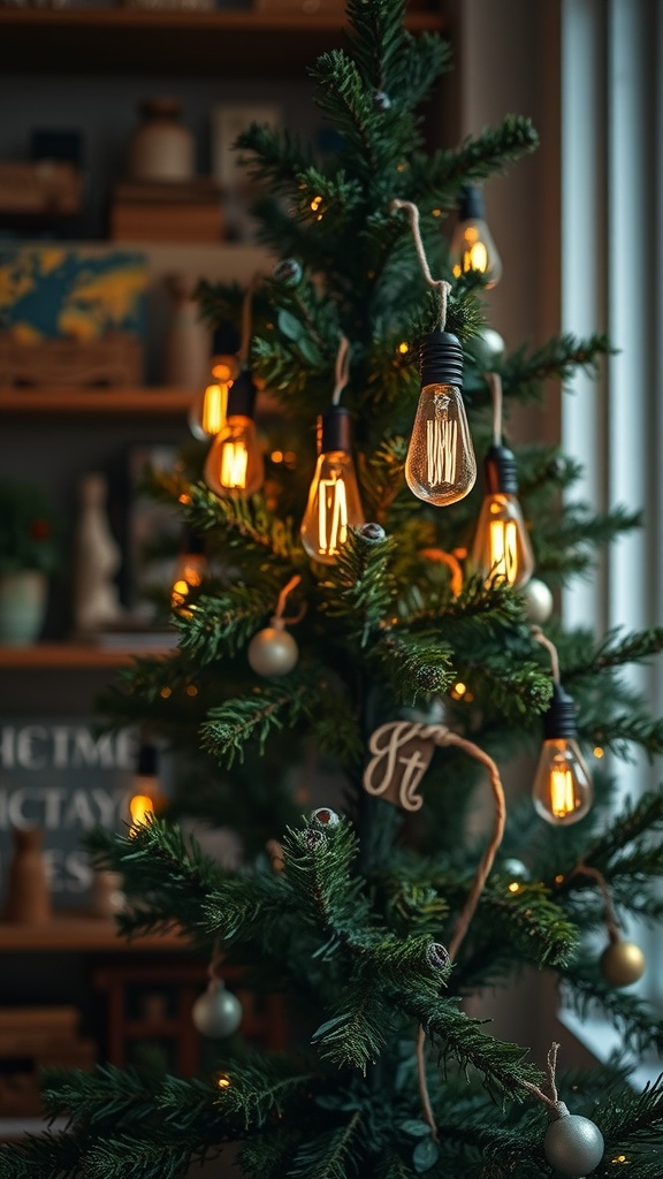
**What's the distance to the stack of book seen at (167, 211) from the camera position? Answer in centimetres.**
Roughly 287.3 cm.

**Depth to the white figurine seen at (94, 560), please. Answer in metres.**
Roughly 2.873 m.

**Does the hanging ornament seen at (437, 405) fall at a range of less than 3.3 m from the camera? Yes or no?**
Yes.

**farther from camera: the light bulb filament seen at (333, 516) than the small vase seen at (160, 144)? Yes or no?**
No.

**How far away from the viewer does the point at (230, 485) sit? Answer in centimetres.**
Roughly 172.7 cm.

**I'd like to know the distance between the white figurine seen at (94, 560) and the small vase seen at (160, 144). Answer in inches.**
Roughly 24.0 in.

